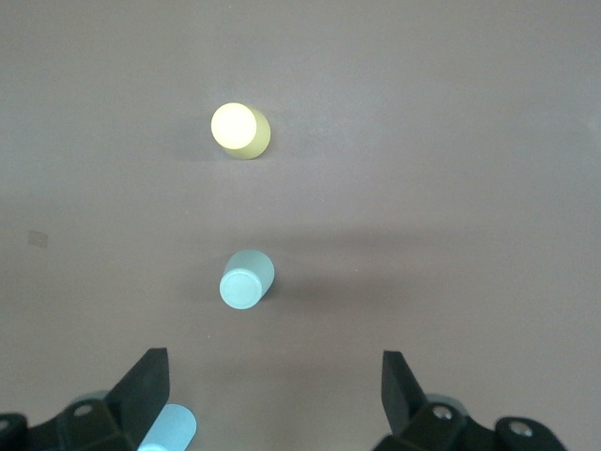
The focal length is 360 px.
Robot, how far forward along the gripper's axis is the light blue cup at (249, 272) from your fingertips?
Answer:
In the pointing direction, the distance still to close between the jaws and the light blue cup at (249, 272) is 31cm.
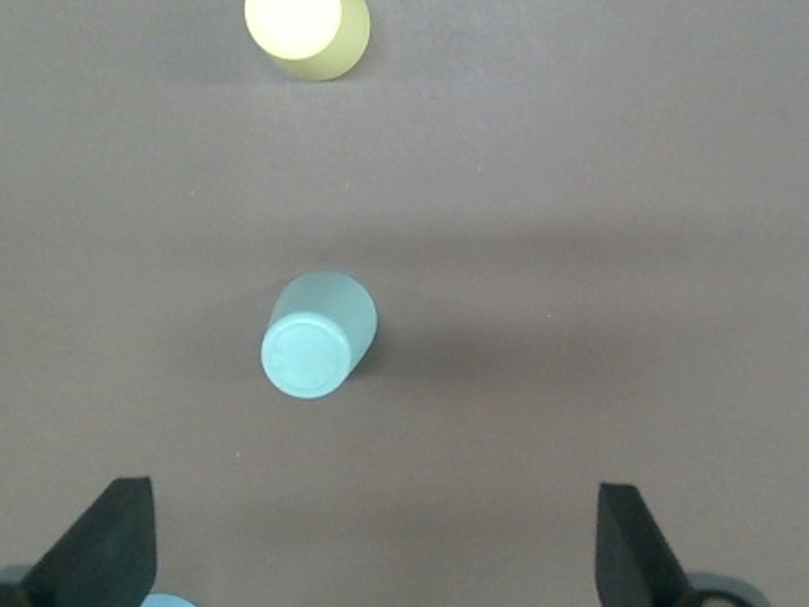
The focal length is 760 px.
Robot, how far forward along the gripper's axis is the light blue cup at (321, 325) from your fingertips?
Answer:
In the pointing direction, the distance still to close between the jaws and the light blue cup at (321, 325) is 30cm.
